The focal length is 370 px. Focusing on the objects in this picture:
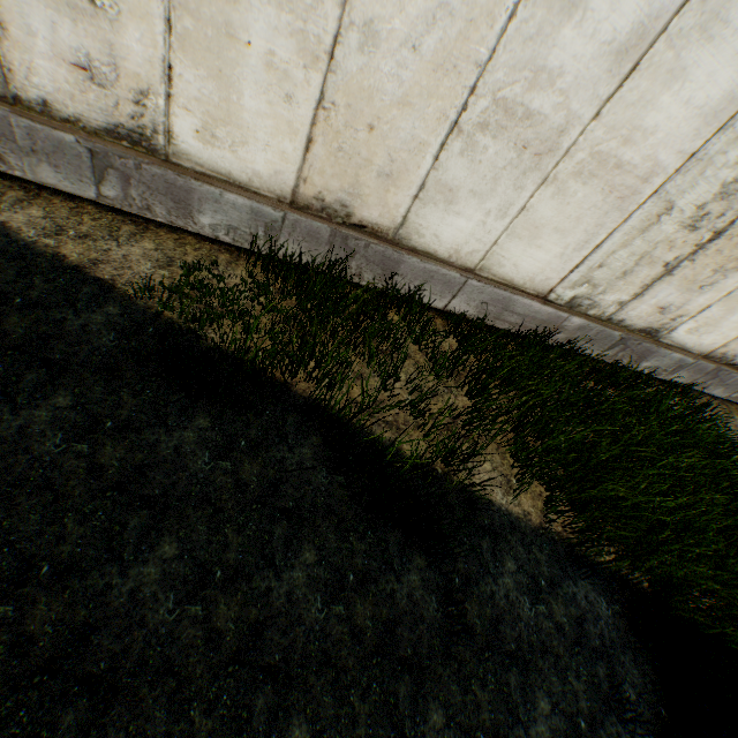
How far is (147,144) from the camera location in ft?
11.5

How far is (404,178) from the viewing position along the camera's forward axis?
3848mm

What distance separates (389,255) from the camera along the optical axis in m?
4.55

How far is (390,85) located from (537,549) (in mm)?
4635

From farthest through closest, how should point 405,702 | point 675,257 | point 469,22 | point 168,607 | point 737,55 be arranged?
point 675,257 → point 737,55 → point 469,22 → point 405,702 → point 168,607

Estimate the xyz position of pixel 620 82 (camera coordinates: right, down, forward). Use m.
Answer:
(2.22, -2.53, 3.25)

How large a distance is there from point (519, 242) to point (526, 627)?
13.3 feet

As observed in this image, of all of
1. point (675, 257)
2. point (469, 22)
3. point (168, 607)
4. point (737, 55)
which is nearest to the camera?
point (168, 607)

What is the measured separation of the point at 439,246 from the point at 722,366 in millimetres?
6185

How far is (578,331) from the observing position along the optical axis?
19.0 feet

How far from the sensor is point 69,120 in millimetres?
3332

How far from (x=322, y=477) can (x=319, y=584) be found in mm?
828

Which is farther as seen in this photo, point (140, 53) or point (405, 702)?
point (140, 53)

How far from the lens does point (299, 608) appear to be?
2.67 meters

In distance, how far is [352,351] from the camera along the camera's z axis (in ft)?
14.1

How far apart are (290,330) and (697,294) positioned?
18.9ft

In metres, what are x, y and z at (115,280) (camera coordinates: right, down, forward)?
(-2.48, -0.87, 3.62)

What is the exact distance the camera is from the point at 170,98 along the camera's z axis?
3.23 meters

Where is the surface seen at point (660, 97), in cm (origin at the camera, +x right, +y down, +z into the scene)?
(265, -247, 335)

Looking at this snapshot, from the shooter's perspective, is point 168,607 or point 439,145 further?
point 439,145

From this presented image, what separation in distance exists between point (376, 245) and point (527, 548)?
371 cm

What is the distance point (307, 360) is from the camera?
401 cm

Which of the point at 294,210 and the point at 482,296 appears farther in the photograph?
the point at 482,296
